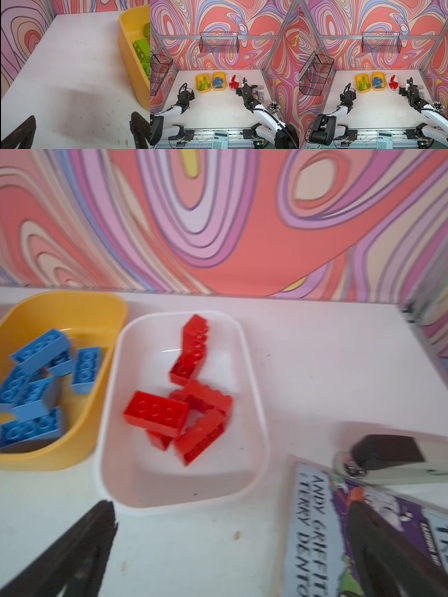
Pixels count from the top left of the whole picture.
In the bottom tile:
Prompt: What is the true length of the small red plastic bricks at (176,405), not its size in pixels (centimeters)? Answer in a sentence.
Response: From one end to the other, the small red plastic bricks at (176,405) is roughly 6.6 centimeters.

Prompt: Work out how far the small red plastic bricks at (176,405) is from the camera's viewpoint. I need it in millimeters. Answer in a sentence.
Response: The small red plastic bricks at (176,405) sits 276 millimeters from the camera.

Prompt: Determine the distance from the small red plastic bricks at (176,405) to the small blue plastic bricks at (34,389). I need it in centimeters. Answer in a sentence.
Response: The 3D distance between the small red plastic bricks at (176,405) and the small blue plastic bricks at (34,389) comes to 18.9 centimeters.

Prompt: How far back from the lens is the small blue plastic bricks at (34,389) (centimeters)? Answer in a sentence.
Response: The camera sees the small blue plastic bricks at (34,389) at a depth of 31.4 centimeters.

